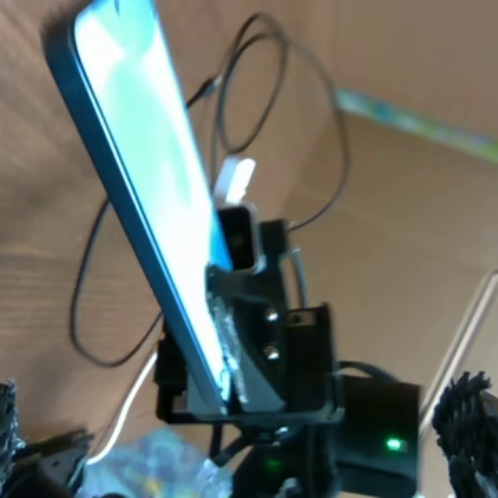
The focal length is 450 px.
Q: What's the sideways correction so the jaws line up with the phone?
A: left: 2.7cm
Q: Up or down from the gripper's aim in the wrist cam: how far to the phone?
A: up: 6.6cm
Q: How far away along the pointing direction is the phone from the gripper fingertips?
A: ~5.6cm
